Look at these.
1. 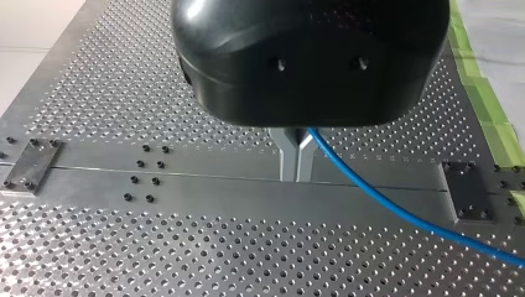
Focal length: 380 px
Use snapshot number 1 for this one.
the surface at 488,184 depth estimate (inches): 21.4
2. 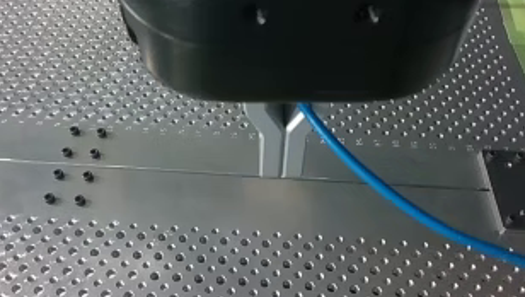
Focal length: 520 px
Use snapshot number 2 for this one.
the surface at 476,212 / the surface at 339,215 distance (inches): 5.4
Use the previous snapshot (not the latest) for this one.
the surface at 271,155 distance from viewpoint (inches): 22.6
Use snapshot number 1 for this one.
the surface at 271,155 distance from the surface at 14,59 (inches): 22.0
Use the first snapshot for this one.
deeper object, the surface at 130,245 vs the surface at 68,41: surface at 68,41
